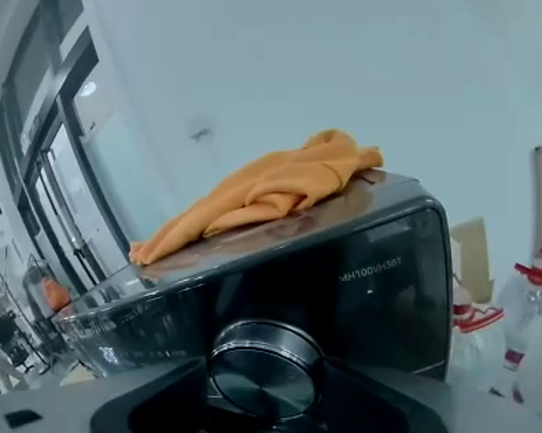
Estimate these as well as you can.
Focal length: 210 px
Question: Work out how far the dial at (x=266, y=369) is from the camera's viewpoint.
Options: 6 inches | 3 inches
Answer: 3 inches

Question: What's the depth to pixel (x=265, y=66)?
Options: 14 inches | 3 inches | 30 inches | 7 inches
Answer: 30 inches

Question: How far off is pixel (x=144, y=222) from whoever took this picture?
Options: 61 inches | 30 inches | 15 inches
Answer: 61 inches

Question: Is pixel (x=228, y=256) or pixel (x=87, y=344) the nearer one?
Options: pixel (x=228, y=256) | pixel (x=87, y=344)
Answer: pixel (x=228, y=256)

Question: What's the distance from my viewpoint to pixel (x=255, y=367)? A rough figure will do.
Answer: 3 inches

